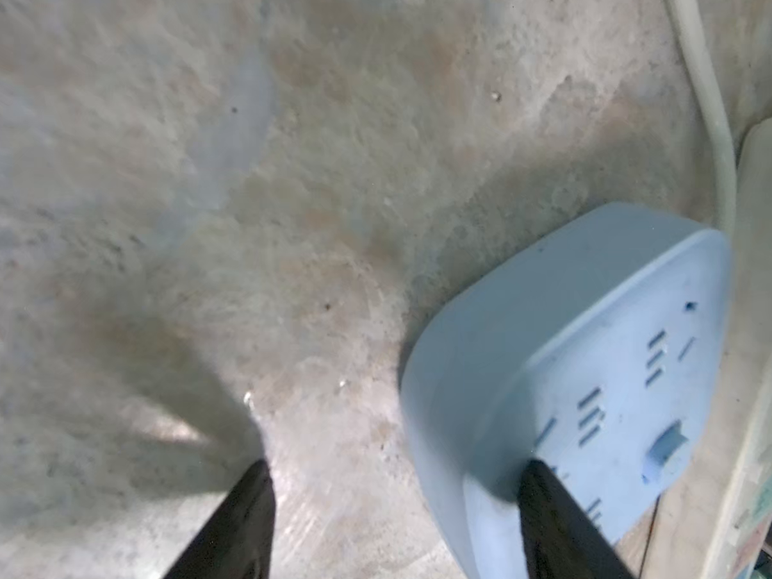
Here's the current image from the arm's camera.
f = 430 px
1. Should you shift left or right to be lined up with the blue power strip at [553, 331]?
right
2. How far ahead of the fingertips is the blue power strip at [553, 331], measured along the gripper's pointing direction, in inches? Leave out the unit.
0.4
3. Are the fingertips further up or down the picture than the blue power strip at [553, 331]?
down
